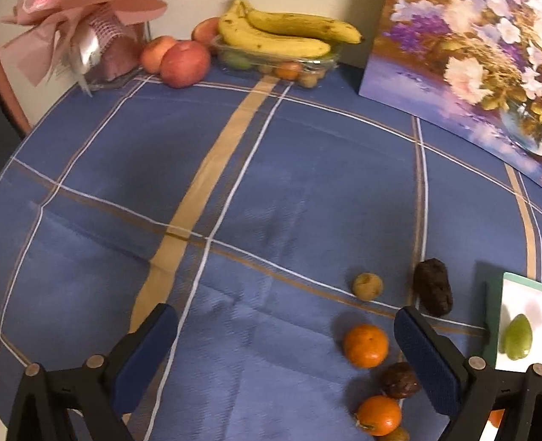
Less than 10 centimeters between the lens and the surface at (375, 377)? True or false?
False.
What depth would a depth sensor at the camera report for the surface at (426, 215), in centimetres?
25.3 centimeters.
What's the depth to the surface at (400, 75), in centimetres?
30.4 centimeters.
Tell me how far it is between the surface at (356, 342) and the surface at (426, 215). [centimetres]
16.6 centimeters.
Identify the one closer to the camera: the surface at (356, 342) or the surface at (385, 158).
The surface at (356, 342).
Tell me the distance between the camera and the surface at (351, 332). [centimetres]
18.4 centimeters.
